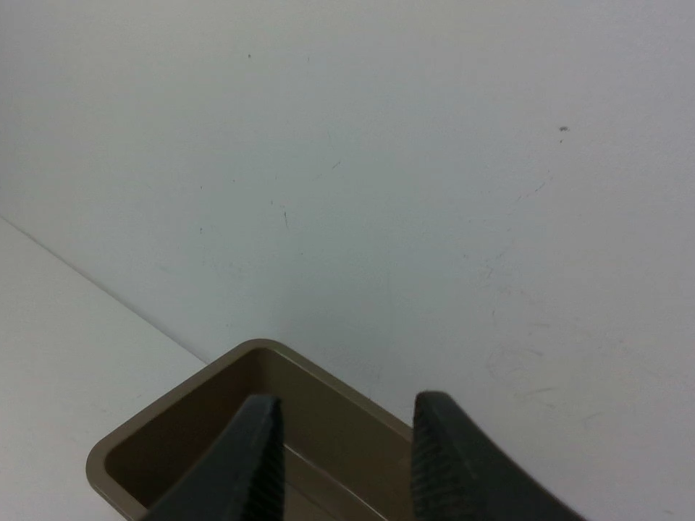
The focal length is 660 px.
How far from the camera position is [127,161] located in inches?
28.08

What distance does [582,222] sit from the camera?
0.46 m

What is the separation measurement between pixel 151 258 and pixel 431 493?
2.289 ft

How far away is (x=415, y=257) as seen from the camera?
0.55 m

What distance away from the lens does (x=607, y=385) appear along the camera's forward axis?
493mm

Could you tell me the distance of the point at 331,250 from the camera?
595mm

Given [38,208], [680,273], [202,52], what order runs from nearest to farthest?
1. [680,273]
2. [202,52]
3. [38,208]

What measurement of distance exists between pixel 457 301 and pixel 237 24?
298 millimetres

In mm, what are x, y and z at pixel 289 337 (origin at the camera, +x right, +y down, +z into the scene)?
(-60, 79, 671)

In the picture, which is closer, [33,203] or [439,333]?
[439,333]

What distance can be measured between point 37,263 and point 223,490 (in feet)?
2.85

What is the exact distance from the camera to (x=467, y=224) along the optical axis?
50.9cm

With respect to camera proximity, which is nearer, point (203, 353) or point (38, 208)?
point (203, 353)

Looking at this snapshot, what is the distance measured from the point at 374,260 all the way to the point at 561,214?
6.61 inches

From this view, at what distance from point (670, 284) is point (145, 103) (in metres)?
0.50

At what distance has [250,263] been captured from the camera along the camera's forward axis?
66.1 cm

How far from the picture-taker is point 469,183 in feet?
1.62

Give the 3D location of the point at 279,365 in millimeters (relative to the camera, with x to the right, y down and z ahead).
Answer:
(-70, 107, 664)

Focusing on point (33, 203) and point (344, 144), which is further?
point (33, 203)

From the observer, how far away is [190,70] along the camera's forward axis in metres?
0.61

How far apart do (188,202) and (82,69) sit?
18.6 centimetres

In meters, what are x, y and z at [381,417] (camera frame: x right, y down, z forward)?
(0.032, 0.149, 0.618)

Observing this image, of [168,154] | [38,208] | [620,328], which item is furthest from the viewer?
[38,208]
